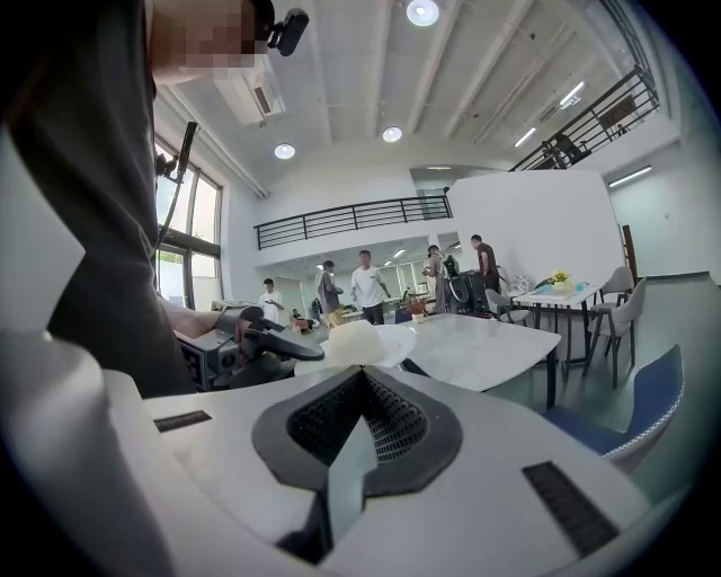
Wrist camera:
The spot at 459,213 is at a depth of 4.4 metres.
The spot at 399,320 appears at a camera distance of 1.7 metres.
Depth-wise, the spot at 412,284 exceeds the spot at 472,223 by 3.7 metres.
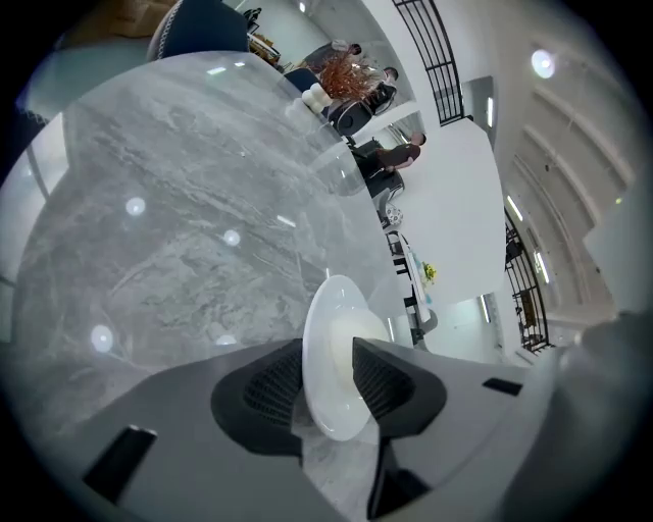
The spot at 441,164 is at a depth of 2.6 metres.
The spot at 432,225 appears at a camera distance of 2.6 metres.
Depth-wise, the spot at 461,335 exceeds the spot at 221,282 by 3.0 metres.
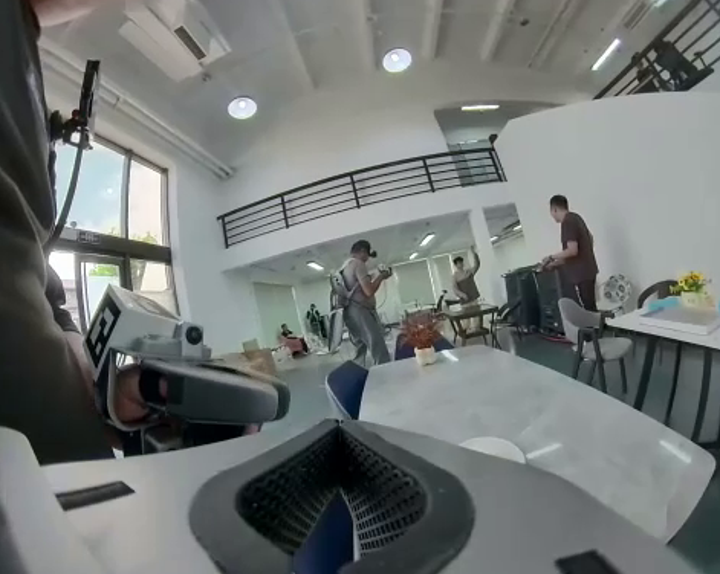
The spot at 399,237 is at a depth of 5.2 metres.
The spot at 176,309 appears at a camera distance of 3.4 metres.
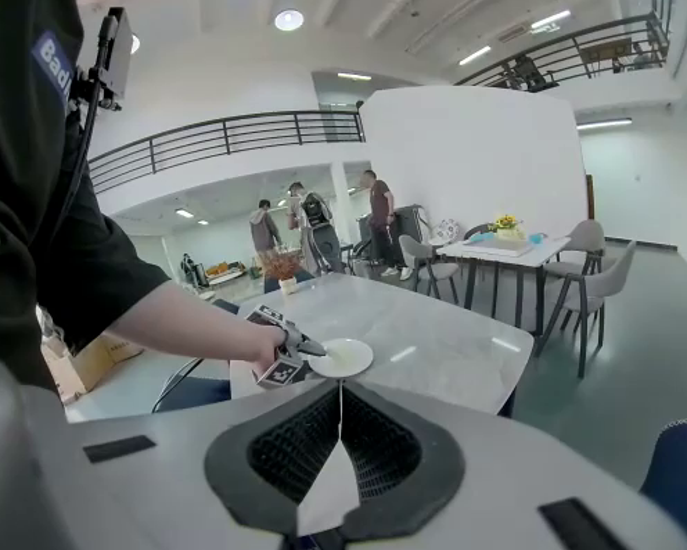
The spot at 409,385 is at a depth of 0.4 metres.
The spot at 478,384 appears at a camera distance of 0.3 metres.
